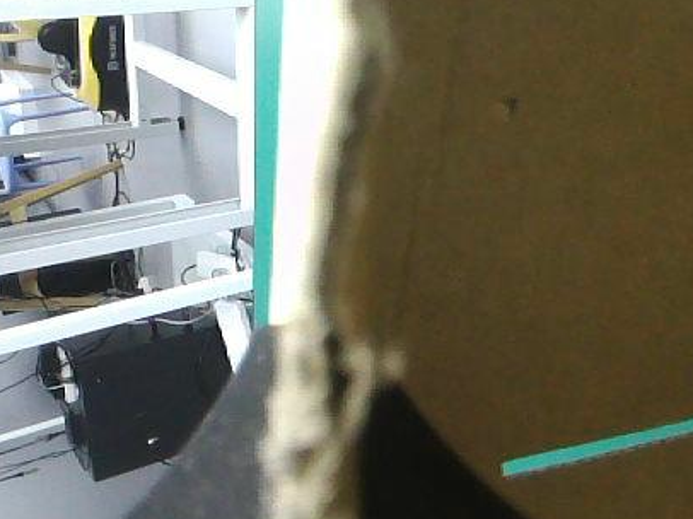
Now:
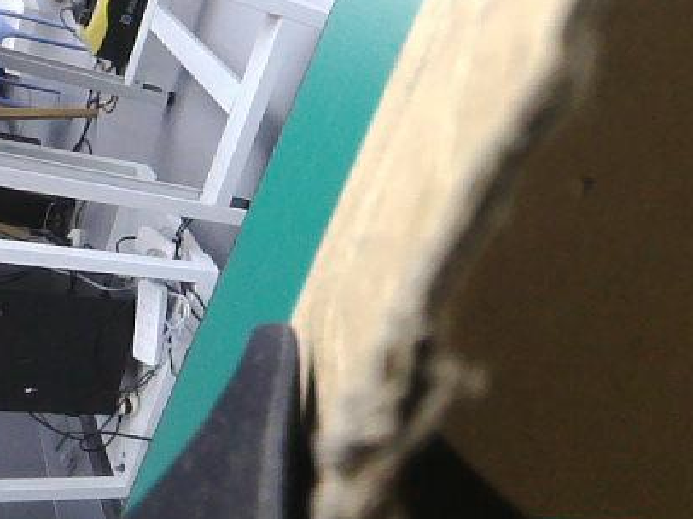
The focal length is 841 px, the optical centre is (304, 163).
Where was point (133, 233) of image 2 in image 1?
[193, 261]
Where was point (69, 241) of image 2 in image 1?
[140, 291]
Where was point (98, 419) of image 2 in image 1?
hidden
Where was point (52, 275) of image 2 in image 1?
[132, 329]
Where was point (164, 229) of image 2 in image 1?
[219, 247]
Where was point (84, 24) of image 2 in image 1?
[77, 85]
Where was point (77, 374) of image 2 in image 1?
[191, 410]
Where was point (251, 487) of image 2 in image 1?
on the gripper
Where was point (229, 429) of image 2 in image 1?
on the gripper
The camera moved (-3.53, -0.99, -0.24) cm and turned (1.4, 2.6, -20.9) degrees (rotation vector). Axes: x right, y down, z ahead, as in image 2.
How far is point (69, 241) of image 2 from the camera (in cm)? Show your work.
In image 1: (140, 291)
Lens distortion: small
Without the rotation = (140, 291) rotated by (-1.4, -2.6, 20.9) degrees = (61, 238)
Parallax in x = 61 − 69 = -8 px, too small to triangulate
Depth ≈ 350.1 cm
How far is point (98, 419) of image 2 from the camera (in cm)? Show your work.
In image 1: hidden, so can't triangulate
Depth ≈ 270.4 cm
